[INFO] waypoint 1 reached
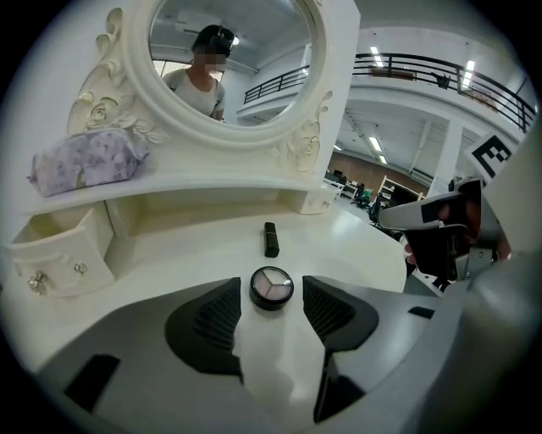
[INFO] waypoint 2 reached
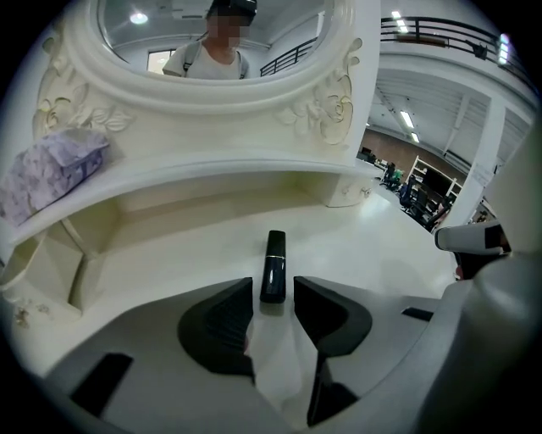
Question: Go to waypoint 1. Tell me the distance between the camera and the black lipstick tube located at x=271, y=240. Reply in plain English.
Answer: Roughly 19.5 cm from the viewpoint.

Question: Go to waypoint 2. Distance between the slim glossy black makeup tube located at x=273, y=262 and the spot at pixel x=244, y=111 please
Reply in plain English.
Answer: roughly 21.3 cm

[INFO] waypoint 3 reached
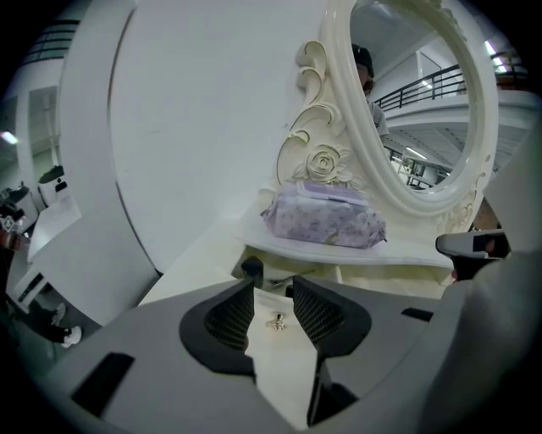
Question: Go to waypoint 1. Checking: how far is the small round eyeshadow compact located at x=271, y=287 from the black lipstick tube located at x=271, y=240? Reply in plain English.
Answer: Roughly 7.8 cm in a straight line.

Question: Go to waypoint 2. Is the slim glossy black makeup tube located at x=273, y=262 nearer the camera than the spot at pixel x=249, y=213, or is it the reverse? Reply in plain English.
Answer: It's the slim glossy black makeup tube located at x=273, y=262.

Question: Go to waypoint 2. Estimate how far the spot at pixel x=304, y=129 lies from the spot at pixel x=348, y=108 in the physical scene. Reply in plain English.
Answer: 14.3 cm or so.

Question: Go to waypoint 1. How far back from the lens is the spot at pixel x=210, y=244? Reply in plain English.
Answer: Approximately 18.3 cm.

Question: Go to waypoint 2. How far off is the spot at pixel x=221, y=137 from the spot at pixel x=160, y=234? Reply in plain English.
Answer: 16.8 cm or so.

